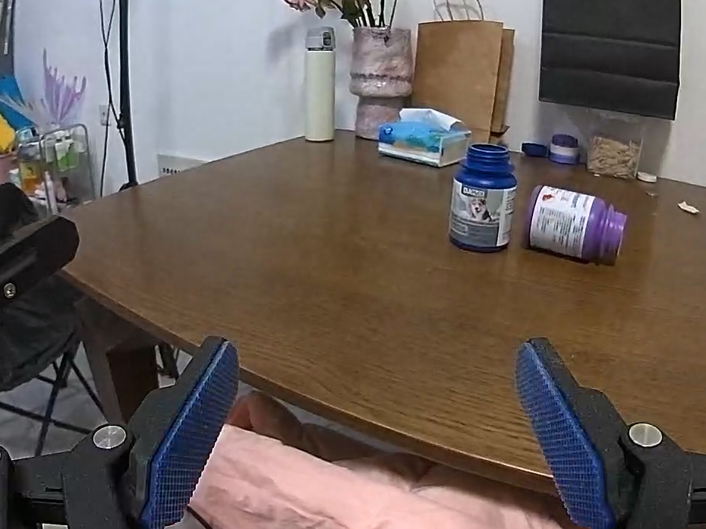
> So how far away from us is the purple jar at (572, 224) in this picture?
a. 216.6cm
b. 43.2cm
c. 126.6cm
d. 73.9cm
b.
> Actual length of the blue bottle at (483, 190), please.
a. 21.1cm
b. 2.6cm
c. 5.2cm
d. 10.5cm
d.
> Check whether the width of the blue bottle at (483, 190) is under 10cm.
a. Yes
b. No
a.
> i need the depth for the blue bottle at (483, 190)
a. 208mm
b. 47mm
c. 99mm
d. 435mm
d.
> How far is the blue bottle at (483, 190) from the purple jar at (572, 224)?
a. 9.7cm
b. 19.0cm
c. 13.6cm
a.
